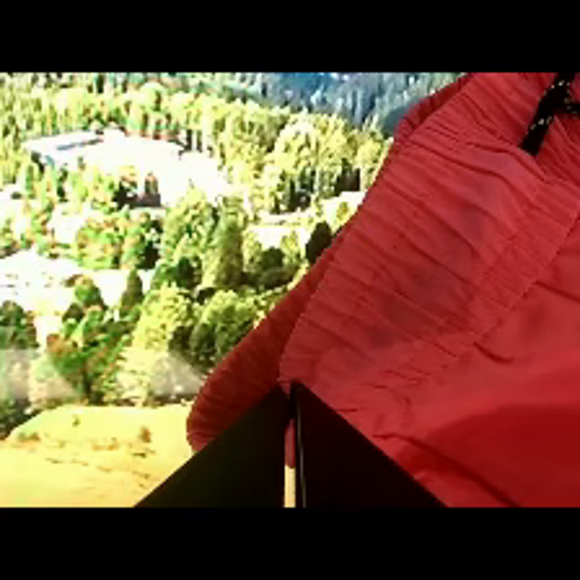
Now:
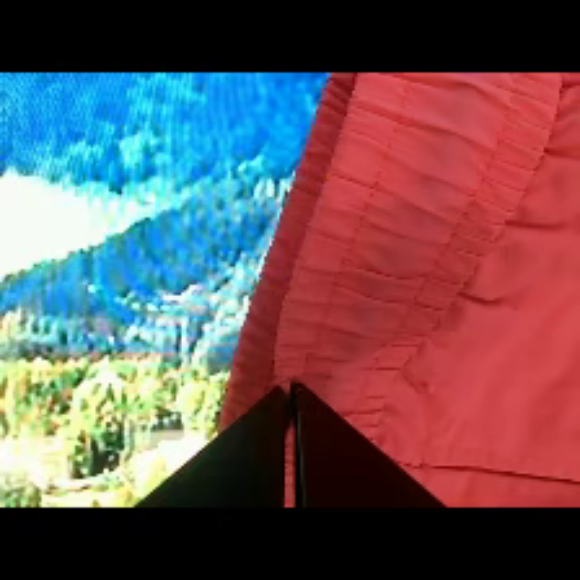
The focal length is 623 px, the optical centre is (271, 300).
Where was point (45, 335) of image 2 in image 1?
[250, 85]
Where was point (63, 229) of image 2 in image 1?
out of view
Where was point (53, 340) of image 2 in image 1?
[256, 91]
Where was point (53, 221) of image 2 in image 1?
out of view
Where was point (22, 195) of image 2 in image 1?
out of view
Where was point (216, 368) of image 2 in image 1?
[388, 135]
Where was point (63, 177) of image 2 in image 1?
out of view
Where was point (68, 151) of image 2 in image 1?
out of view
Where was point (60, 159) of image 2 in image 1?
out of view
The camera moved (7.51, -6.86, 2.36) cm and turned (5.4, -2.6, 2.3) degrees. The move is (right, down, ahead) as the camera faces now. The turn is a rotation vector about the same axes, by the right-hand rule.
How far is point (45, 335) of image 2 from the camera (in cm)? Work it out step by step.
Match in image 1: (250, 85)
Lens distortion: small
With the camera's turn undone = (250, 85) rotated by (-5.4, 2.6, -2.3) degrees = (271, 149)
Parallax in x = 271 - 45 = 226 px
Pixels from centre = 271 - 271 = 0 px
Depth = (focal length * move right - pixels from centre * move ahead) / parallax = (623 * 7.51 - 0 * 2.36) / 226 = (4678.73 - 0) / 226 = 4678.73 / 226 = 20.7 cm
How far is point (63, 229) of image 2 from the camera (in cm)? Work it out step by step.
Match in image 1: out of view, so can't triangulate
Estimated depth: about 21.0 cm
